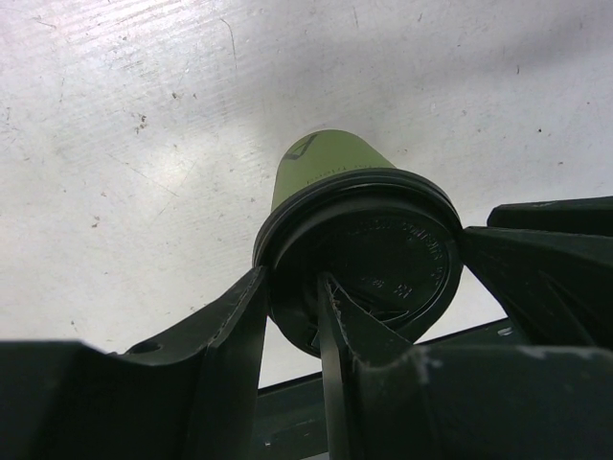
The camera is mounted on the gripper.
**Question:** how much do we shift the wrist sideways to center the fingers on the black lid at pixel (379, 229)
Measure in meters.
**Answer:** right 0.032

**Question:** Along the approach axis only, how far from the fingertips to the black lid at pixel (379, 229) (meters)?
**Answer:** 0.008

